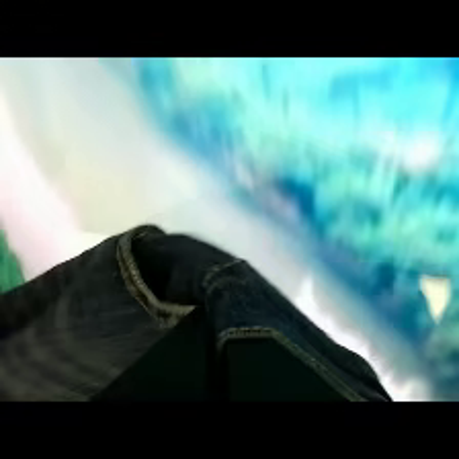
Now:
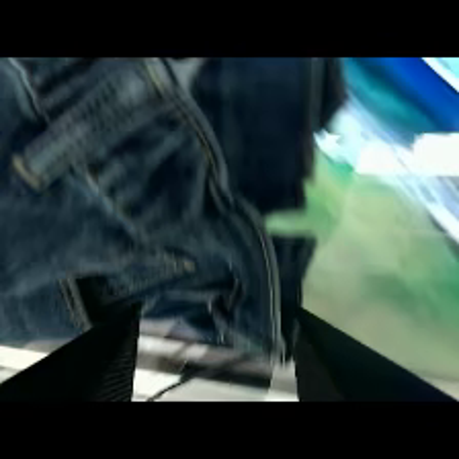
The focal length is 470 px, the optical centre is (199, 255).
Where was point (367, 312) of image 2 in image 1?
out of view
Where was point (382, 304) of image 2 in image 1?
out of view
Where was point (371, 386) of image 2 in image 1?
on the gripper
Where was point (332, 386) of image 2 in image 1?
on the gripper
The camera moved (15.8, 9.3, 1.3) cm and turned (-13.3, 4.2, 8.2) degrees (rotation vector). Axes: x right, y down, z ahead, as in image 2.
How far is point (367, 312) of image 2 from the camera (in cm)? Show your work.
Match in image 1: out of view, so can't triangulate
Depth ≈ 28.5 cm
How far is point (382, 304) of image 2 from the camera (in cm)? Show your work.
Match in image 1: out of view, so can't triangulate
Depth ≈ 27.8 cm
